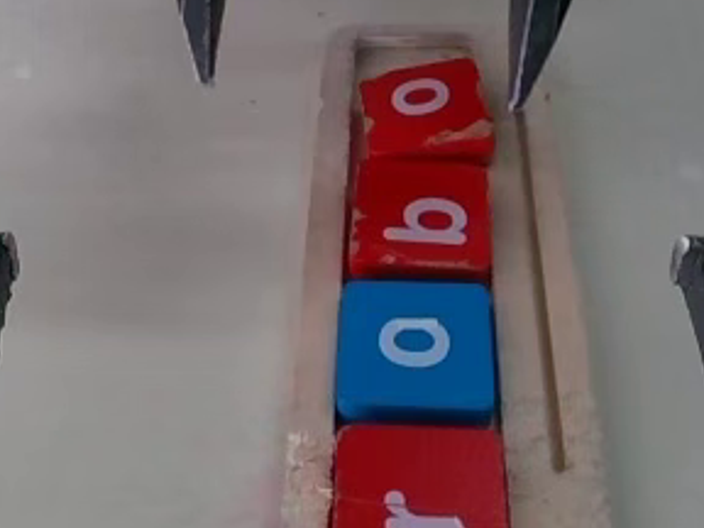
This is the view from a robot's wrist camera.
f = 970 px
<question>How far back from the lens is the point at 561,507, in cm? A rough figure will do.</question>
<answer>Around 18 cm</answer>
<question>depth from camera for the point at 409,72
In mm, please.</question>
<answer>Around 247 mm</answer>
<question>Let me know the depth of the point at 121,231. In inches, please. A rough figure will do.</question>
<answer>Around 9 in</answer>
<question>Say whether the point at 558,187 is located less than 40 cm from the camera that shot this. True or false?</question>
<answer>True</answer>
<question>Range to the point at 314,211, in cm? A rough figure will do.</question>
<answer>Around 23 cm</answer>
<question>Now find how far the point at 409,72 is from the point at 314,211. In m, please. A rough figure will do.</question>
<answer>Around 0.05 m</answer>
